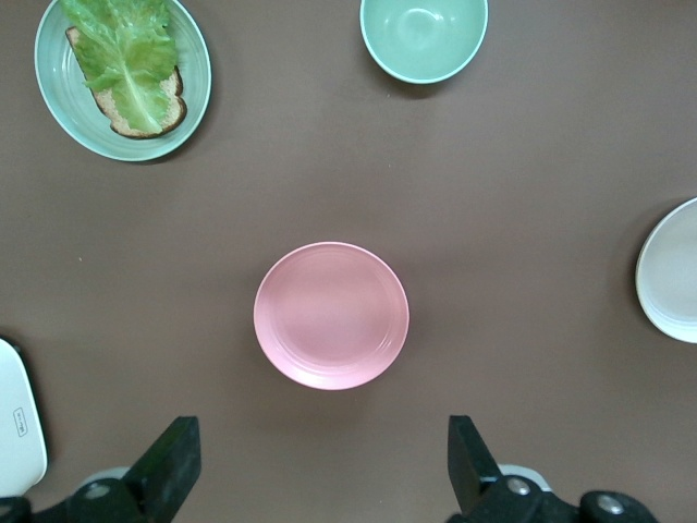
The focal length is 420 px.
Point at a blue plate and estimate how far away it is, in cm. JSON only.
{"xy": [71, 104], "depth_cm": 49.6}
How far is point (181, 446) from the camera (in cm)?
13.5
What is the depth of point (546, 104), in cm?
50.8
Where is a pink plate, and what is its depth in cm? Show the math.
Location: (330, 305)
Edge pixels: (277, 262), (385, 370)
Span in the image = sqrt((385 - 277)^2 + (370 - 262)^2) = 153 px
Actual span: about 19.8 cm
Depth = focal length * actual span / span in the image = 420 * 19.8 / 153 = 54.4 cm
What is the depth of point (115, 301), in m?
0.558
